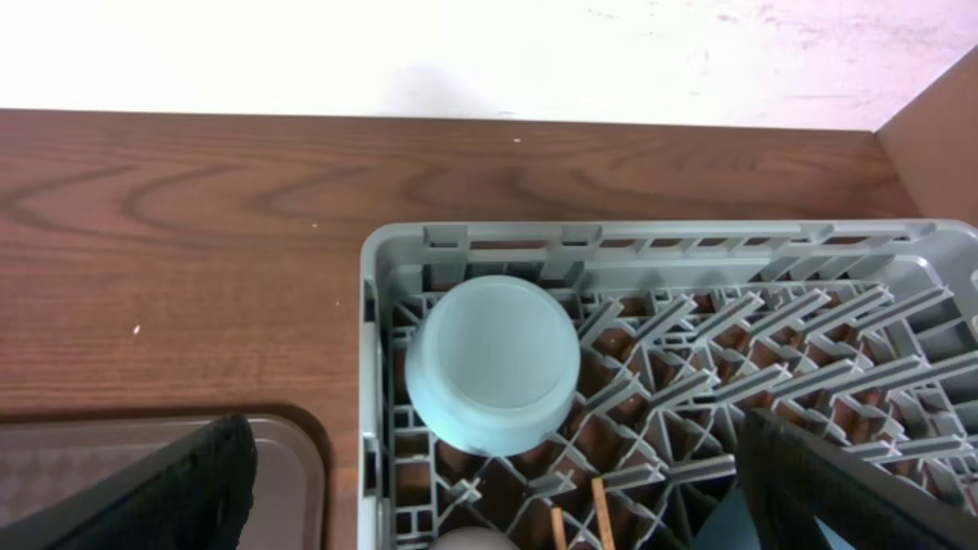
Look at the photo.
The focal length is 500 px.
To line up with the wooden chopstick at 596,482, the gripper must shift right.
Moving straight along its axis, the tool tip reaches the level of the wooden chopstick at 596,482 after 0.180 m.
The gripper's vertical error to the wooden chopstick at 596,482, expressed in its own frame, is 0.203 m down.
